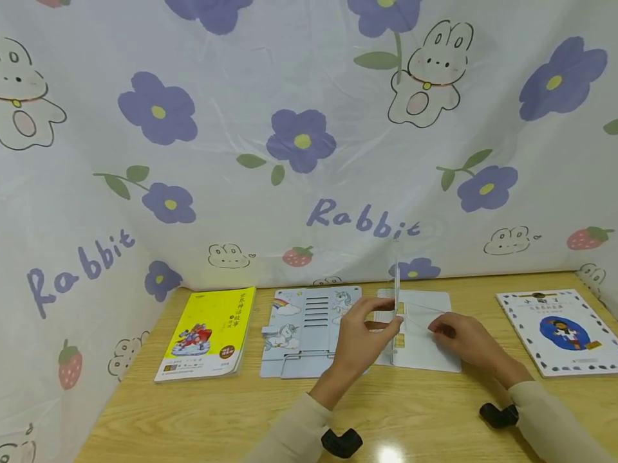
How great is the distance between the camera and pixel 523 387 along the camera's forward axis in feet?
1.451

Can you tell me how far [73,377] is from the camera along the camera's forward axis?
555mm

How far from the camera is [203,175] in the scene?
1.938 ft

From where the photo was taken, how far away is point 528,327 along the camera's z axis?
1.957ft

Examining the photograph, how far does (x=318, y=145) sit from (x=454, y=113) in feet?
0.738

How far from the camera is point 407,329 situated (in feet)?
2.102

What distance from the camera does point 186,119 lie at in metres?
0.519

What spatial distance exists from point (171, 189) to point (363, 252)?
0.415 meters

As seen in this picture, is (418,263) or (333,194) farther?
(418,263)

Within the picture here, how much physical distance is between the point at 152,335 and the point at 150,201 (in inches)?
13.30

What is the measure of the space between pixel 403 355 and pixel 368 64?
562mm

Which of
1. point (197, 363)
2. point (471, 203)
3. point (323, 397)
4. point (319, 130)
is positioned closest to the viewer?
point (323, 397)

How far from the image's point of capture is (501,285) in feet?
2.316

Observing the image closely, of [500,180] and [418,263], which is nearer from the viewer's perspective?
[500,180]

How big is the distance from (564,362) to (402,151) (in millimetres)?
508

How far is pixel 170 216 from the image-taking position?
671mm

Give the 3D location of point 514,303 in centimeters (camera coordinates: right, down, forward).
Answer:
(44.3, 17.2, 64.9)

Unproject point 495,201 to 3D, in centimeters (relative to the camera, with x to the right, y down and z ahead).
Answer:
(35.9, -6.5, 58.1)

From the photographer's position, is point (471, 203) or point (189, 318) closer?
point (471, 203)

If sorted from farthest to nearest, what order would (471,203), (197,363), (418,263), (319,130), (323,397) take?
1. (418,263)
2. (197,363)
3. (471,203)
4. (319,130)
5. (323,397)

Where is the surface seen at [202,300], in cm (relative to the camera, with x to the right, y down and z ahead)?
(-26.0, 18.9, 79.6)

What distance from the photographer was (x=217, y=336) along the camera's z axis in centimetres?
69.5

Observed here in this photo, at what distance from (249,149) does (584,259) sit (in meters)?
0.753
